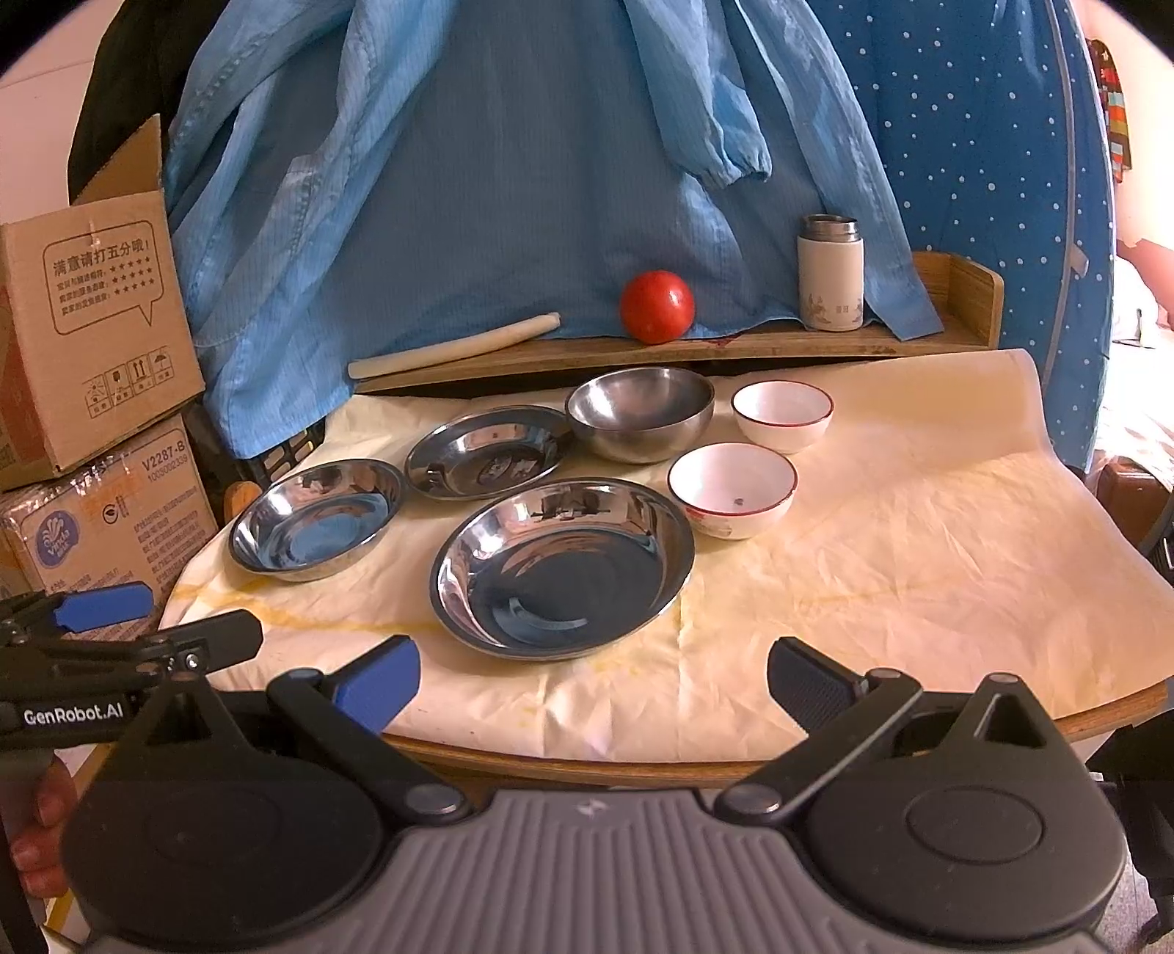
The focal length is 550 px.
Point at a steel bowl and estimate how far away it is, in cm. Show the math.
Pixel: (560, 568)
Endpoints: (440, 619), (685, 518)
Size in pixels = √((685 - 440)² + (619 - 518)²) = 265 px
Actual size ≈ 16.6 cm
Depth = focal length × actual size / size in pixels = 550 × 16.6 / 265 = 34.5 cm
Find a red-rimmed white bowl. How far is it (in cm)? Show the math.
Pixel: (731, 492)
Endpoints: (670, 490), (795, 490)
Size in pixels = 795 - 670 = 125 px
Actual size ≈ 8.8 cm
Depth = focal length × actual size / size in pixels = 550 × 8.8 / 125 = 38.7 cm
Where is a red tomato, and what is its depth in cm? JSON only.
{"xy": [658, 299], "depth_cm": 47.9}
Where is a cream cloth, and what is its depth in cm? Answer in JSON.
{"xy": [935, 548], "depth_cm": 32.5}
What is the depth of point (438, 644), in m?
0.32
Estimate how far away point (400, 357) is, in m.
0.55
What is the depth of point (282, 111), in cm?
31.8
